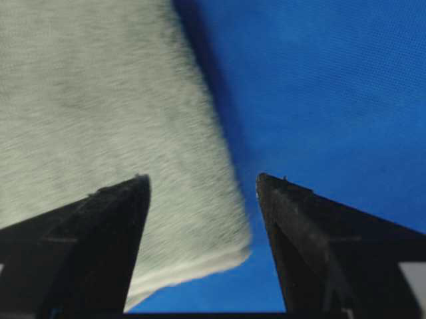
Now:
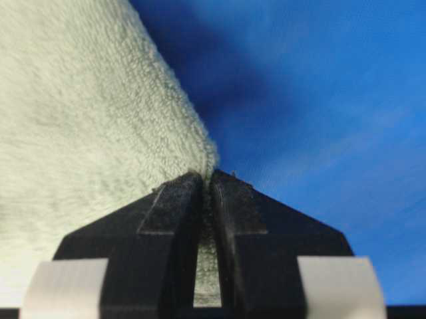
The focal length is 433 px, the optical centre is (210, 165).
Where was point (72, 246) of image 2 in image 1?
on the gripper
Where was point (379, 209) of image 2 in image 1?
[397, 187]
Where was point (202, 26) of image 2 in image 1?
out of view
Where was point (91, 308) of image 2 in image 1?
on the gripper
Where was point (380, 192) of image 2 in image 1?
[399, 171]
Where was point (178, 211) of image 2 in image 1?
on the gripper
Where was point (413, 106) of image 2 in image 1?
out of view
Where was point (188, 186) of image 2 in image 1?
on the gripper
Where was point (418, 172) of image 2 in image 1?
out of view
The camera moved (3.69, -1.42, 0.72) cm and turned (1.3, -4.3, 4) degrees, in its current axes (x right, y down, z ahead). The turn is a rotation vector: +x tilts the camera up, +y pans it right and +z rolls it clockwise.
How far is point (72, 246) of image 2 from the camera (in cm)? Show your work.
Match in image 1: it moves with the camera, so can't triangulate
Depth ~ 8.3 cm
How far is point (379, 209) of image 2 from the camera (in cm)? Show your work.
Match in image 1: (397, 187)
Lens distortion: small
Without the rotation = (397, 187) rotated by (-1.3, 4.3, -4) degrees = (439, 183)
Disparity in x = 439 - 379 = 60 px
Pixels from centre = 439 - 210 = 229 px
Depth = (focal length * move right - pixels from centre * move ahead) / disparity = (433 * 3.69 - 229 * 0.72) / 60 = (1597.77 - 164.88) / 60 = 1432.89 / 60 = 23.9 cm
